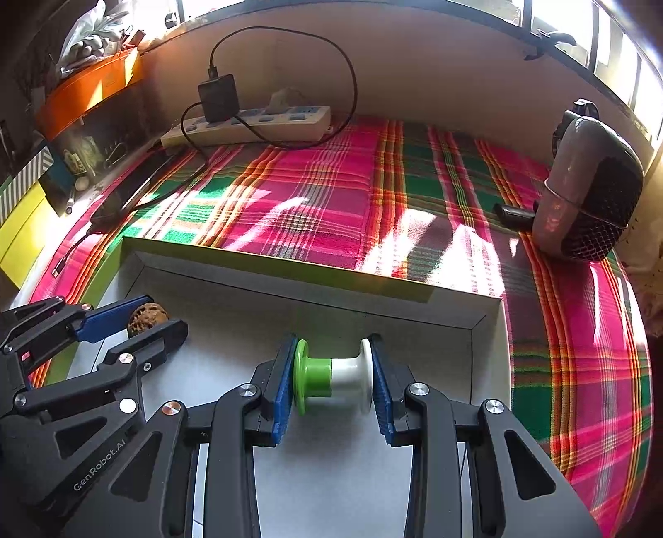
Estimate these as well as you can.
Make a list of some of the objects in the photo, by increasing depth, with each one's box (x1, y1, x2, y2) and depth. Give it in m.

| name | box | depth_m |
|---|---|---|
| white cardboard box | [68, 238, 511, 538] | 0.092 |
| black power bank | [88, 149, 186, 235] | 0.204 |
| white power strip | [161, 106, 331, 147] | 0.254 |
| black power adapter | [198, 68, 240, 123] | 0.256 |

